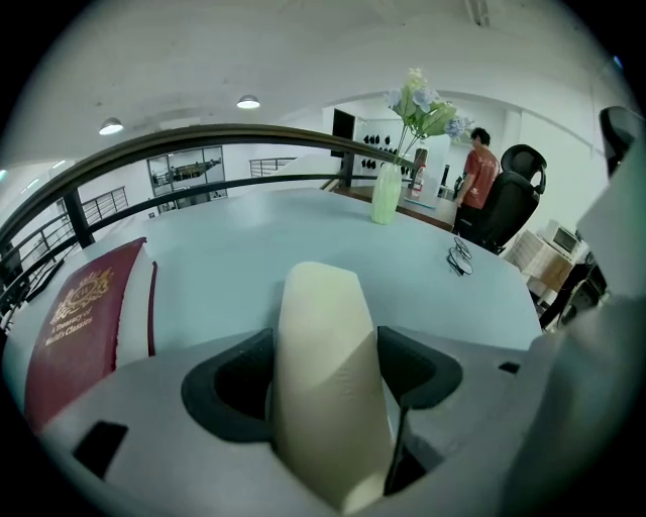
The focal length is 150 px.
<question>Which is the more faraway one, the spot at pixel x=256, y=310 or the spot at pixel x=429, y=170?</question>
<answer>the spot at pixel x=429, y=170</answer>
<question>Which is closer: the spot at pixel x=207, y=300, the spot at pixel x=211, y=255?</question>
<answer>the spot at pixel x=207, y=300</answer>
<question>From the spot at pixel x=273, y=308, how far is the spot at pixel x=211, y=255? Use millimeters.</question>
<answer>135 millimeters</answer>
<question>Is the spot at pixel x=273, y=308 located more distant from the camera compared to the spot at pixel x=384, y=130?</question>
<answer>nope</answer>
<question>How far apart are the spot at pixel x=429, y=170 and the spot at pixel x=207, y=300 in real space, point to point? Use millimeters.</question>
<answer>4604 millimeters</answer>
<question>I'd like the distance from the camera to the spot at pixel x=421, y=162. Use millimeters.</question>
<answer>1692 millimeters</answer>
